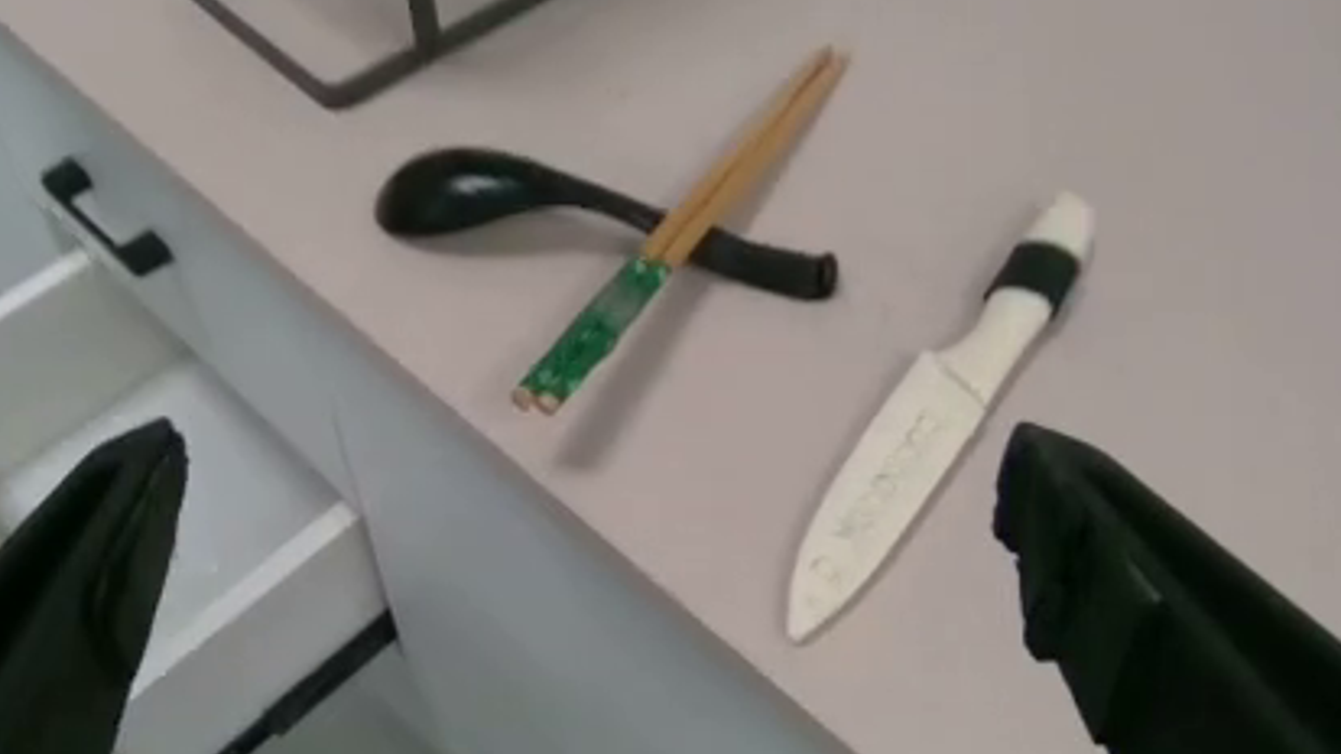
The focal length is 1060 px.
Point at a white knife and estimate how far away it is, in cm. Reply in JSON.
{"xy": [914, 437], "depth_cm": 32.1}
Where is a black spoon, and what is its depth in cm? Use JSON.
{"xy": [452, 190], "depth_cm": 36.7}
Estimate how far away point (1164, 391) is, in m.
0.34
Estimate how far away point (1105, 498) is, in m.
0.10
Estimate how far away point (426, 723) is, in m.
0.93
